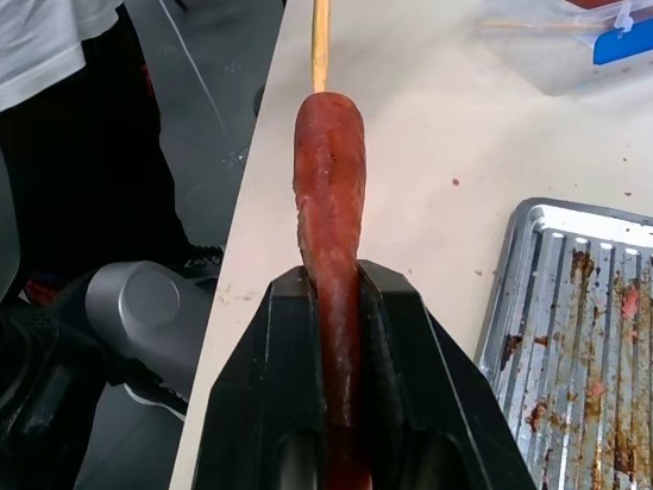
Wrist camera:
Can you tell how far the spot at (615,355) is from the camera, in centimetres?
22.6 centimetres.
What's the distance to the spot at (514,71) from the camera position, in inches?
15.1 inches.
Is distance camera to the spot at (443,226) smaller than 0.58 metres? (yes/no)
Yes.
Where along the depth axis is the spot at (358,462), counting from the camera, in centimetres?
7.4 centimetres.
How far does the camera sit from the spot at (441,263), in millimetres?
279 millimetres.
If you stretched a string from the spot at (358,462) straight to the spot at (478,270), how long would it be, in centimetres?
21.6 centimetres.
